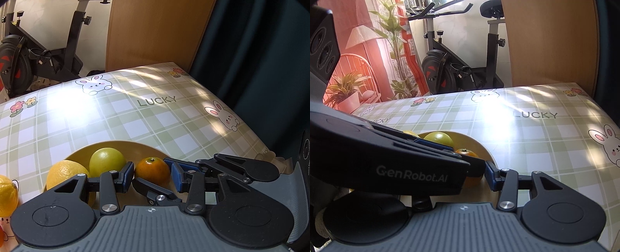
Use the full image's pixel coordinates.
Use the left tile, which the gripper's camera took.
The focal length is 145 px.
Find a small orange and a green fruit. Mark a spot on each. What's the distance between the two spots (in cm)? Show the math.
Small orange: at (152, 170), depth ≈ 13.8 cm
Green fruit: at (106, 160), depth ≈ 14.5 cm
Difference in the image plane ≈ 4.8 cm
Depth difference = 14.5 - 13.8 = 0.7 cm
Straight-line distance = √(difference in the image plane² + depth difference²) = √(4.8² + 0.7²) = 4.9 cm
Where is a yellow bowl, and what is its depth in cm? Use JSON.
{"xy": [124, 144], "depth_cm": 18.5}
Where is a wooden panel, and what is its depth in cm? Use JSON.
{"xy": [155, 33], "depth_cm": 38.2}
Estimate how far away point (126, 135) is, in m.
0.226
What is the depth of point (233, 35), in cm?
31.5
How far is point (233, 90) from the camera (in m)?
0.391
